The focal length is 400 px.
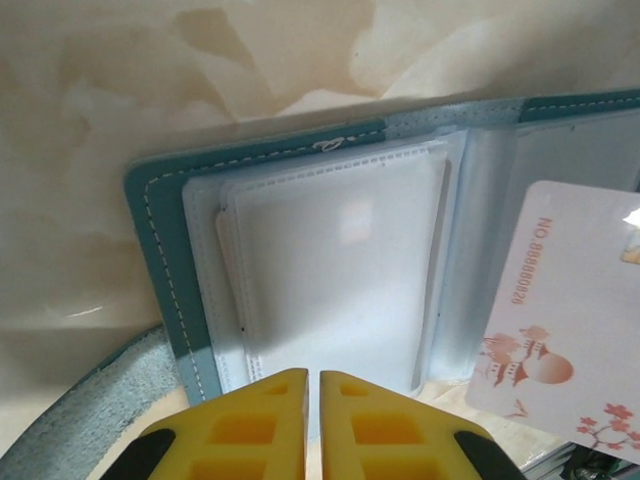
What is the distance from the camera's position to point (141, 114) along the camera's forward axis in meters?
0.073

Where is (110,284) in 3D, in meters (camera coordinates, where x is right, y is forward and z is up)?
(-0.045, 0.086, -0.010)

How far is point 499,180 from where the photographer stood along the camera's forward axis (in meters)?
0.109

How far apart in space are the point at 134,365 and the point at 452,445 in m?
0.072

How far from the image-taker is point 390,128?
3.74 inches

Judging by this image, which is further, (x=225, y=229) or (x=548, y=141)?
(x=548, y=141)

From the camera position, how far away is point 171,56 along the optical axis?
71 millimetres

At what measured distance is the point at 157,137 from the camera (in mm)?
76

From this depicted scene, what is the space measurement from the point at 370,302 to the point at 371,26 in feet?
0.225

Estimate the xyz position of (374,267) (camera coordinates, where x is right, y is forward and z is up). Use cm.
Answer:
(1.4, 10.6, -0.7)

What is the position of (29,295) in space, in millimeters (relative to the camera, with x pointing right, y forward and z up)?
(-59, 79, -11)

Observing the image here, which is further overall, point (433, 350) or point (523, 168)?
point (433, 350)

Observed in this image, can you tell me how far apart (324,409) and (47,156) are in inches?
2.63

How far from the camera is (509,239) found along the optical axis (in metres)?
0.121

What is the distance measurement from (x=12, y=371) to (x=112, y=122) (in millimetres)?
59

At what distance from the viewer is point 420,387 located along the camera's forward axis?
0.147 m

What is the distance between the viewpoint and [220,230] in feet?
0.266

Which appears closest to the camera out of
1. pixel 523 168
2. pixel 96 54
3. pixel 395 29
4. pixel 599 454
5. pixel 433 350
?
pixel 96 54

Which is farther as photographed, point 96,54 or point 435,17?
point 435,17

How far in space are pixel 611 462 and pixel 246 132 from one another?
0.436m

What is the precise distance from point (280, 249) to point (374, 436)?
4.2cm

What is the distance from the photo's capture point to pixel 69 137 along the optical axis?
0.228 feet

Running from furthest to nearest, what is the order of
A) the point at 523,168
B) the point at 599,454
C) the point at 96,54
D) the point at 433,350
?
the point at 599,454, the point at 433,350, the point at 523,168, the point at 96,54
